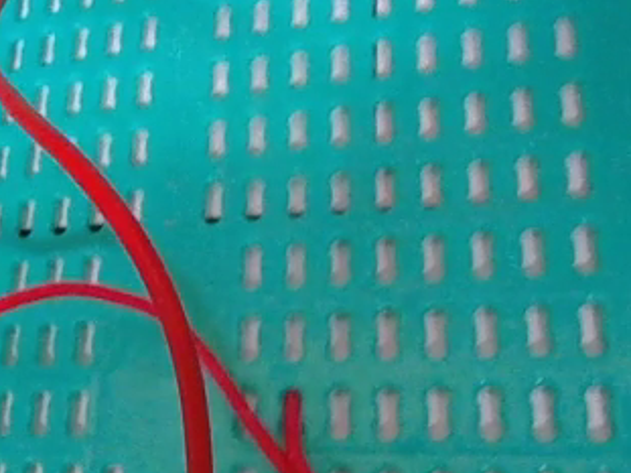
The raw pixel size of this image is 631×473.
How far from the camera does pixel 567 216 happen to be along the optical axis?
6.24 inches

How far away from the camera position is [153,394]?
15.9 centimetres

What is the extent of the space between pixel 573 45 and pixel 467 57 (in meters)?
0.020

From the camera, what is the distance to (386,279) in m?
0.161

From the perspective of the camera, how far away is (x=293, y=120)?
177 millimetres

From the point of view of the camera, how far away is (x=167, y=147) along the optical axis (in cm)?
18.1

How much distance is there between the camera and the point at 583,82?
0.168 meters

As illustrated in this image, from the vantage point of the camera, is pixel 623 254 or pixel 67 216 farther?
pixel 67 216

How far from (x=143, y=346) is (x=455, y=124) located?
78mm

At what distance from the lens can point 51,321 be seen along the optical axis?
0.554 feet

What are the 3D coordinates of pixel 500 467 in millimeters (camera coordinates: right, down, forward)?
(32, 41, 143)

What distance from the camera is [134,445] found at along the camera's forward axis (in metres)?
0.155

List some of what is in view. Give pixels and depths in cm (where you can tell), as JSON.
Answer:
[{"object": "red cable", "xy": [197, 443]}, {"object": "green basket", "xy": [461, 139], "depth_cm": 16.9}]

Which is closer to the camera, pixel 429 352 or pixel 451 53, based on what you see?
pixel 429 352

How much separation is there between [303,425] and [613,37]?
0.096m

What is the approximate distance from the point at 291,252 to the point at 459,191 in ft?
0.114

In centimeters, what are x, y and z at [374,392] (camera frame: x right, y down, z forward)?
(1.1, 2.9, 15.2)
